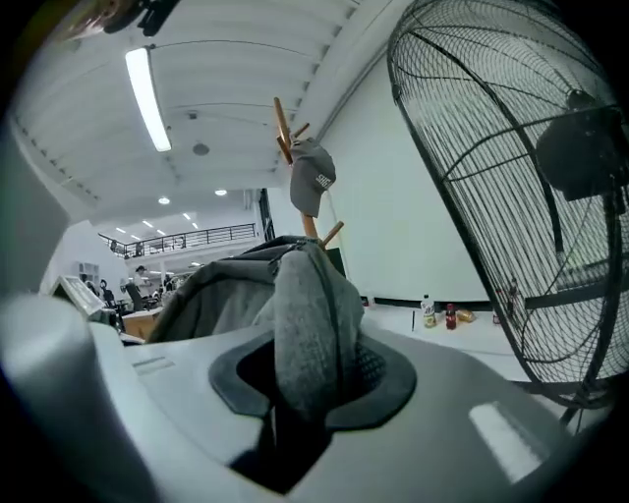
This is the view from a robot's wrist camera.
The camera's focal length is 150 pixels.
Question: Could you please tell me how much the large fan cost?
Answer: The photo can't show what the fan cost, so I can't tell.

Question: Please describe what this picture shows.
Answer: A wide-angle view of a bright indoor workspace shows grey fabric held at a gripper, a wooden stand with a cap hanging on it, a large wire-caged fan, and a white table with a few items on it.

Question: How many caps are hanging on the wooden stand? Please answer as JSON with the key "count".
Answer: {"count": 1}

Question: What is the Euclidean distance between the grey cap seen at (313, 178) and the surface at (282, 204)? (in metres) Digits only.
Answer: 2.5

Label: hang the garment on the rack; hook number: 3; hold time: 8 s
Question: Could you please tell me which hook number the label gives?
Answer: Hook number 3

